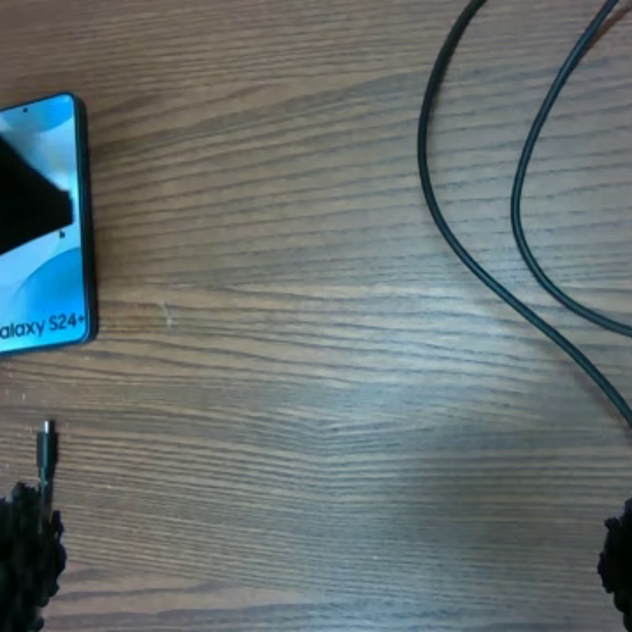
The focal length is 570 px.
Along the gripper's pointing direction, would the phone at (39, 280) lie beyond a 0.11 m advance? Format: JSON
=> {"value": true}
